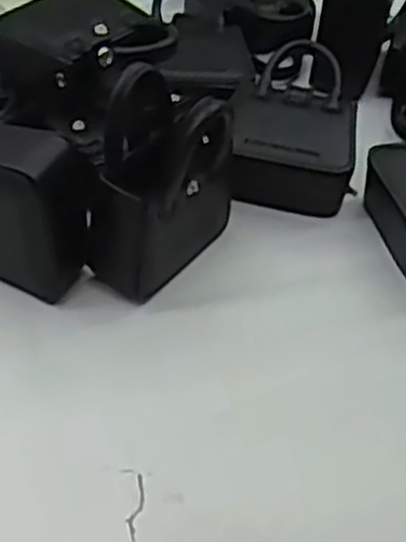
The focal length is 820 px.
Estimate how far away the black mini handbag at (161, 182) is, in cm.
38.3
